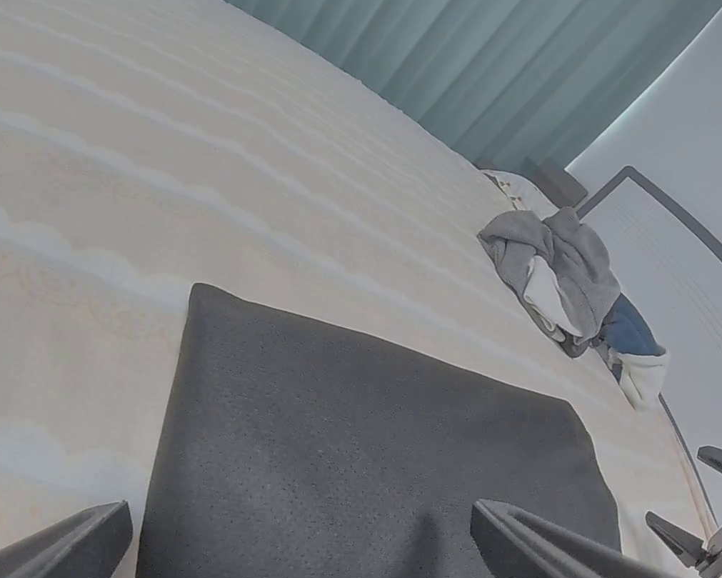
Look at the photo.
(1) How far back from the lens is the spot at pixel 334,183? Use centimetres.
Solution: around 33.0 cm
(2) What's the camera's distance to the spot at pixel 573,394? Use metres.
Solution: around 0.405 m
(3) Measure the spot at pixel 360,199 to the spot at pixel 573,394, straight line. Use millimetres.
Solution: around 330 mm
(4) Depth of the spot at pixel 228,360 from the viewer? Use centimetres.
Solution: around 12.1 cm
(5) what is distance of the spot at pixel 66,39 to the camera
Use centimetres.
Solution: around 22.0 cm
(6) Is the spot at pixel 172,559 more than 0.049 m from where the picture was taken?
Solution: yep
